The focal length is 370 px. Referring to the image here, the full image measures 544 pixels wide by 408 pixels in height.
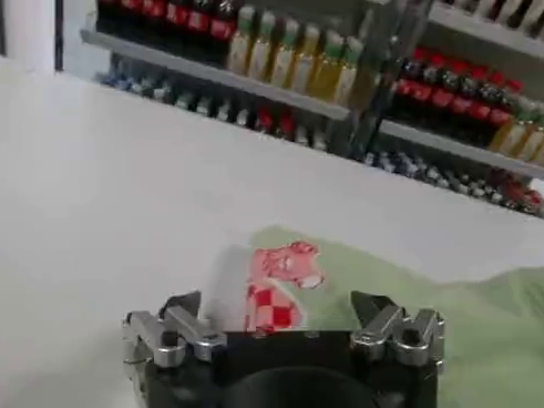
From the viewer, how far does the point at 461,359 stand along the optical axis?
10.64 inches

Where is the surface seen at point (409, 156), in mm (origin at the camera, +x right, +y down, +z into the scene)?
(547, -188, 1484)

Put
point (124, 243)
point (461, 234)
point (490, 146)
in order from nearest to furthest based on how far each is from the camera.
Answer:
point (124, 243)
point (461, 234)
point (490, 146)

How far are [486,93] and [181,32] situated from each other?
1.020m

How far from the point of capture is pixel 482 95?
1247 millimetres

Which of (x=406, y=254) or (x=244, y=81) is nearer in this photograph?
(x=406, y=254)

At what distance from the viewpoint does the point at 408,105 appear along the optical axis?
4.128 feet

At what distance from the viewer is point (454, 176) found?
1509 mm

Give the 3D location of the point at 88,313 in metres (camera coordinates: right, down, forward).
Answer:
(-0.108, 0.064, 0.208)

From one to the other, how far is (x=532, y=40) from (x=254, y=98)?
90.9 centimetres

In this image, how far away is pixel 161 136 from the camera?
17.31 inches

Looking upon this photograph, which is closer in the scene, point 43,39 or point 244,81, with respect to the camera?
point 244,81

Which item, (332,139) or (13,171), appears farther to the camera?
(332,139)

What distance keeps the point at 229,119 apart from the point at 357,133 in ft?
1.448

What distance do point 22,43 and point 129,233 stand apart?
1.946 meters

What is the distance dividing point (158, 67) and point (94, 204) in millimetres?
1215

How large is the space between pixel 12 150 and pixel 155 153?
0.133 metres

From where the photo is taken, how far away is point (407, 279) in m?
0.335

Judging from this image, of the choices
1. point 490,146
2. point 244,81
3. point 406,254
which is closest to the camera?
point 406,254

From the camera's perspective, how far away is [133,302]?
225 millimetres

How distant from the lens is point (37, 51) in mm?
1706

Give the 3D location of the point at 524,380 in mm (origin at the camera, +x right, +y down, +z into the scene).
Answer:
(183, 129, 270)

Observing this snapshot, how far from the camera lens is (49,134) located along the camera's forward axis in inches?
14.35
